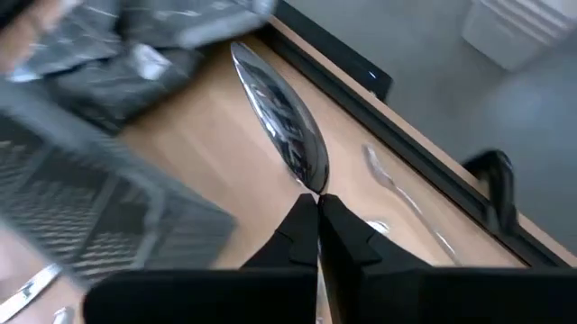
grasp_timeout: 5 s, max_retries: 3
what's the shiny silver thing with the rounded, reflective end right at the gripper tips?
It looks like a metal spoon.
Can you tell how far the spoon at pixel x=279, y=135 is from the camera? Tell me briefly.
It's about 0.118 m away.
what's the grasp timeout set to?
5 s
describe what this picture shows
A black gripper holds a shiny metal spoon over a light brown surface with other silver utensils, a grey basket-like container and some crumpled dark grey plastic around it.
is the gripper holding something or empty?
It's holding a shiny metal utensil.
